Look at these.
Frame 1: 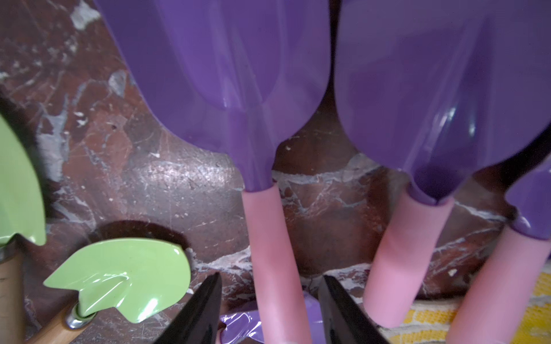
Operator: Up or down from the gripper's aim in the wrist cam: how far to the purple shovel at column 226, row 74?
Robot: 8.6 centimeters up
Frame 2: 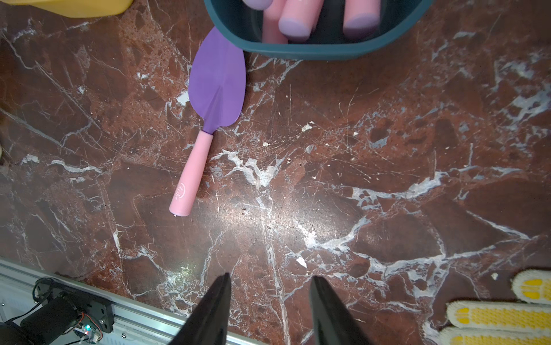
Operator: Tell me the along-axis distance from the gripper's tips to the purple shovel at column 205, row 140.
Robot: 16.2 centimeters
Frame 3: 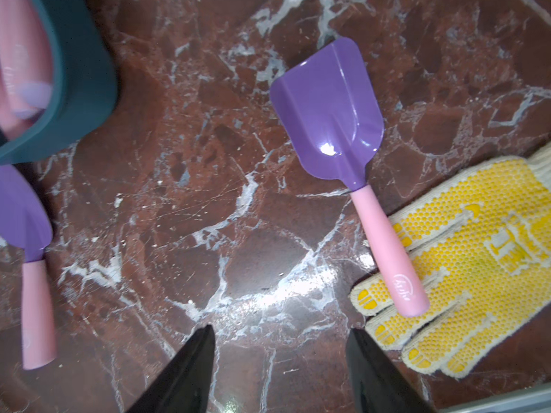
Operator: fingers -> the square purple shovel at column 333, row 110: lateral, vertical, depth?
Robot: 4.1 centimeters to the right, 6.5 centimeters up and 13.3 centimeters forward
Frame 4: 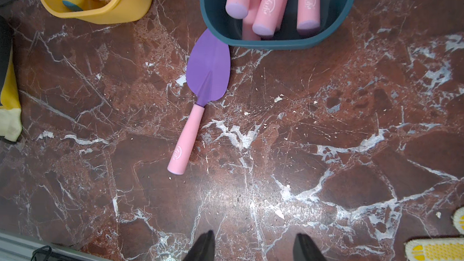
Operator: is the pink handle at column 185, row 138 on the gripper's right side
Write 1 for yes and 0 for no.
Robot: 0
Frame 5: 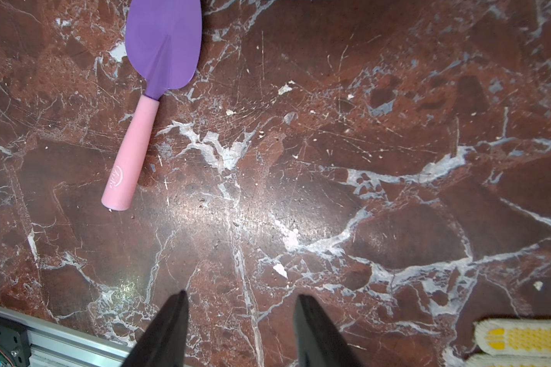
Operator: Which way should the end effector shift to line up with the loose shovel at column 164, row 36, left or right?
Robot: left
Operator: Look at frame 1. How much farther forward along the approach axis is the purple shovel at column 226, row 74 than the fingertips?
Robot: 2.3 centimeters
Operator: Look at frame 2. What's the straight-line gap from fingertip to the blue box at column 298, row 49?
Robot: 14.4 centimeters
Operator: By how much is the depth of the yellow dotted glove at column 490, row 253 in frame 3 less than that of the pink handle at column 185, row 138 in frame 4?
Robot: 10.4 centimeters
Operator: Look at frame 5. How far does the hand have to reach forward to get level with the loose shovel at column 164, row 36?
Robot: 18.1 centimeters
